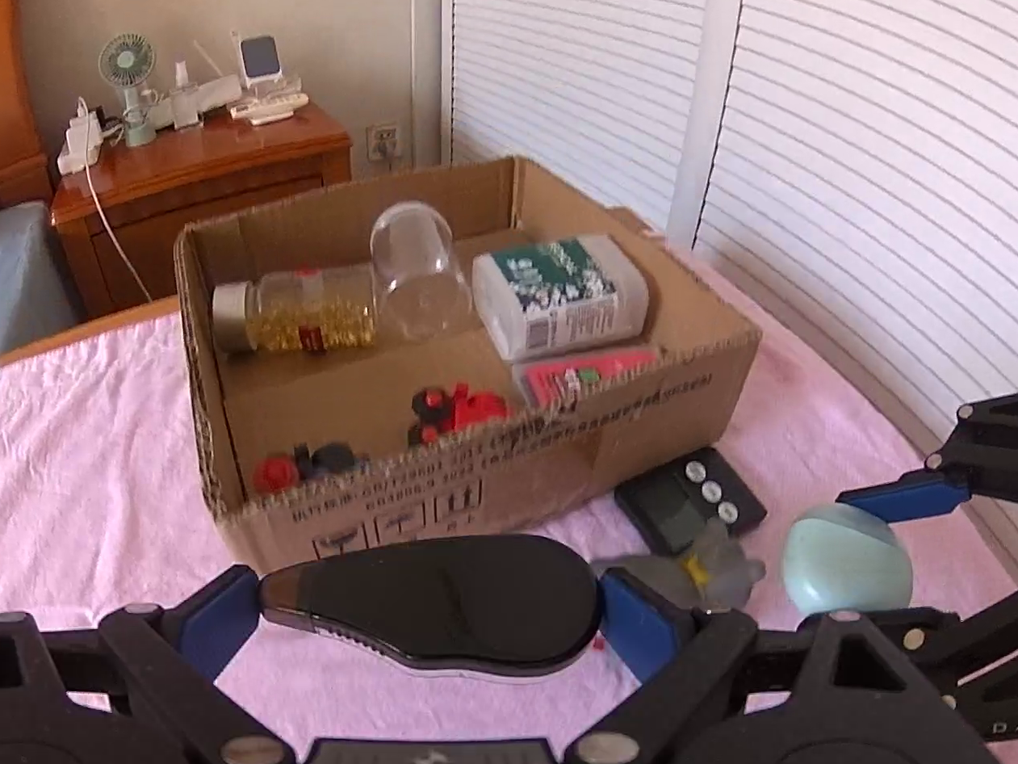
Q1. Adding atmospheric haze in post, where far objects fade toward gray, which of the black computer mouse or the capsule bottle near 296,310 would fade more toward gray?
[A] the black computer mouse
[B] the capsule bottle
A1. [B] the capsule bottle

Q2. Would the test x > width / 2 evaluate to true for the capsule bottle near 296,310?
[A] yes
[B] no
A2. [B] no

